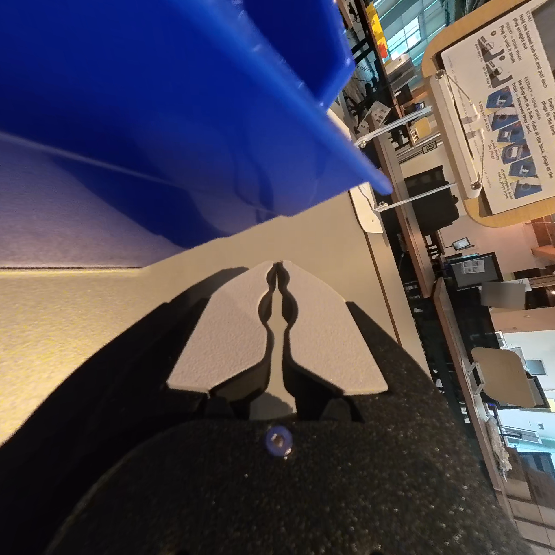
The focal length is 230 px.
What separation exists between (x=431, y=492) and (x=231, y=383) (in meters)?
0.05

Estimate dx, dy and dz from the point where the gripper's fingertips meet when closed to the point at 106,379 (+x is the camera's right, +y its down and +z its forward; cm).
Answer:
(-6.4, 4.9, -5.6)

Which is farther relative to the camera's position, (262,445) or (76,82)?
(262,445)

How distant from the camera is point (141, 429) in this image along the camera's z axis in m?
0.05

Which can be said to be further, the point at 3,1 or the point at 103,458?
the point at 103,458

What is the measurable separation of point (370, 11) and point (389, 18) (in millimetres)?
2205

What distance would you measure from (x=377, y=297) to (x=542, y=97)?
37.8 cm

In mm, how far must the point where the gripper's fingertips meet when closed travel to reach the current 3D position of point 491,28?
541

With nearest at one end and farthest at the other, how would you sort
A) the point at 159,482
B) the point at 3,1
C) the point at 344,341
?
the point at 3,1 → the point at 159,482 → the point at 344,341

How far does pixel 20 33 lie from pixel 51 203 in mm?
35

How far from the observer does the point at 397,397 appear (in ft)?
0.20

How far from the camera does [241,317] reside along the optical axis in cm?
8.4

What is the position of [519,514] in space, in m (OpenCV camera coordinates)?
(1.654, 1.623, 1.593)

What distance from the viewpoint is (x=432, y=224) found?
2812 millimetres

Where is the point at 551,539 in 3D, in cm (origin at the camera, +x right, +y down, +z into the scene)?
(178.2, 170.4, 151.4)

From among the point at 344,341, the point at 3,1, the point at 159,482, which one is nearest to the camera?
the point at 3,1

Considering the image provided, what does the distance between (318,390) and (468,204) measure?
18.79 inches

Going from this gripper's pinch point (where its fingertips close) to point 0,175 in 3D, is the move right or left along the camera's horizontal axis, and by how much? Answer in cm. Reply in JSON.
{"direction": "left", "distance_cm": 4.4}

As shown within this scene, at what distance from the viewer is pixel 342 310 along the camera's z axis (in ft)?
0.29

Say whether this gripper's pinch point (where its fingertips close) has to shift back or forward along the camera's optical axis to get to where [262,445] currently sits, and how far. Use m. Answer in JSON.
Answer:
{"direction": "back", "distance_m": 0.095}

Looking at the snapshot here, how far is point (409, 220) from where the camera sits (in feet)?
5.23

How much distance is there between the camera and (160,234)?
0.239 feet

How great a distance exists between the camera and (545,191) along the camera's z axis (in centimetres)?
35.2

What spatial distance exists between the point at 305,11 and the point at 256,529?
4.42 inches

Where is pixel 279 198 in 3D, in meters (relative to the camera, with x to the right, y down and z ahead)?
(0.000, -0.021, 0.062)

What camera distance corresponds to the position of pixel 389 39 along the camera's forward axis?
4.87m
